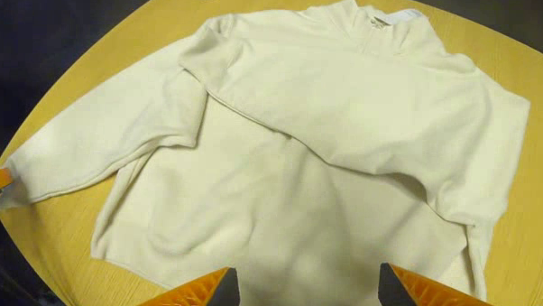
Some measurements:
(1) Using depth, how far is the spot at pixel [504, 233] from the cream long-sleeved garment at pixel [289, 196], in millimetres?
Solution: 248 millimetres.
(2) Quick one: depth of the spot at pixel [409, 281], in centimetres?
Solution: 11.7 centimetres.
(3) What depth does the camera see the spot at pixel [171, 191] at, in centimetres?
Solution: 29.5 centimetres.
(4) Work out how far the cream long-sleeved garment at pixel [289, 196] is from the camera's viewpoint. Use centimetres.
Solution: 26.8 centimetres.
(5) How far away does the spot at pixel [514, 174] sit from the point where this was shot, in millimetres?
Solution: 260 millimetres.
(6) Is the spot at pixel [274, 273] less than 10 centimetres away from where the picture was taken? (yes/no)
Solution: No.
